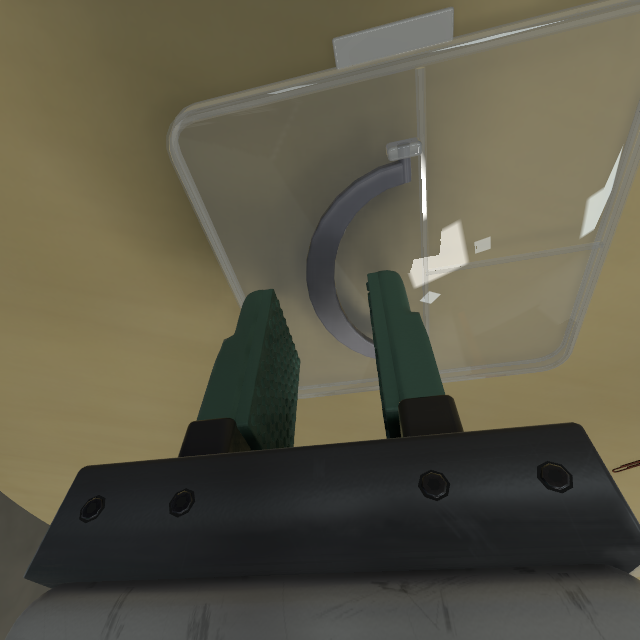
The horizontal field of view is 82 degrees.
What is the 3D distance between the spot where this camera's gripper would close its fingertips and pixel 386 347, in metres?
0.043

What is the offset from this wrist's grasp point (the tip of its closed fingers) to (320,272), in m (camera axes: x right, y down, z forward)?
(-0.003, -0.018, 0.004)

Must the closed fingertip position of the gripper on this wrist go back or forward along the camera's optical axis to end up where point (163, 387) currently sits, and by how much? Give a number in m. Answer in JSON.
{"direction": "forward", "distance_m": 0.075}

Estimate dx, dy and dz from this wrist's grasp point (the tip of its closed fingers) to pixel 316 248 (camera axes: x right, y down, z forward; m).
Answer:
(-0.005, -0.026, -0.003)

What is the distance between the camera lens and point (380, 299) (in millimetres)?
105

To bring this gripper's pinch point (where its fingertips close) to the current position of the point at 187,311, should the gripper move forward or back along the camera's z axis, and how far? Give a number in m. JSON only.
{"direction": "forward", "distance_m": 0.036}

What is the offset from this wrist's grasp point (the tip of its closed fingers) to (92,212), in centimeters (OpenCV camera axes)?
(-8.8, -4.1, 0.4)

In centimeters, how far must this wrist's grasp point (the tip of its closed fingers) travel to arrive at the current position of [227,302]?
5.6

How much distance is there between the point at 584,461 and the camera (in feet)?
0.183

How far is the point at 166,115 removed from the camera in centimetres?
11.4

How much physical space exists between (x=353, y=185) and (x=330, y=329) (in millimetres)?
62

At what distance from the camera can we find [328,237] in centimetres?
12.6

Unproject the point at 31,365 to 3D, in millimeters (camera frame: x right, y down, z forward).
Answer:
(-154, 24, 195)

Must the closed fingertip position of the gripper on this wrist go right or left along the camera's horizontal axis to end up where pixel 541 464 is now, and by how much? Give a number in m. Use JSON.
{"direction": "right", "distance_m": 0.031}

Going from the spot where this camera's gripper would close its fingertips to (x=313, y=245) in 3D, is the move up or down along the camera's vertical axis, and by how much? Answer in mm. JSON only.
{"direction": "up", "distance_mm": 27}

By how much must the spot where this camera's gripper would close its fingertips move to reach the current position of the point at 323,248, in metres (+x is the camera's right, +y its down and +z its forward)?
(-0.002, -0.026, -0.003)

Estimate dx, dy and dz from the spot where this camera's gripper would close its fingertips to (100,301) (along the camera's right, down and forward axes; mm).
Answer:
(-103, -9, 33)

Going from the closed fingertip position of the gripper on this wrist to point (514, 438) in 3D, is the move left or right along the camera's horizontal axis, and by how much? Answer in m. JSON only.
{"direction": "right", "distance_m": 0.029}
